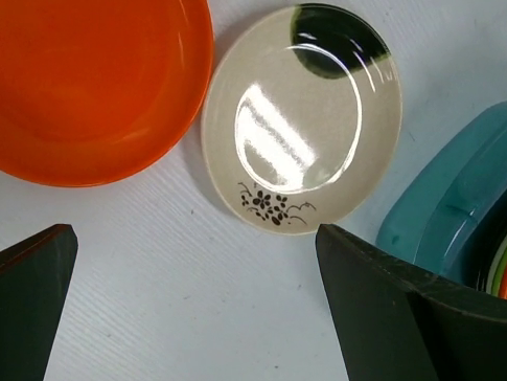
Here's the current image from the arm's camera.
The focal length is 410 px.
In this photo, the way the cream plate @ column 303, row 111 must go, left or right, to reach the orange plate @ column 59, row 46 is left.
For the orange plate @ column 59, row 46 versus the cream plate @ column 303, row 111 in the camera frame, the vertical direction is up.
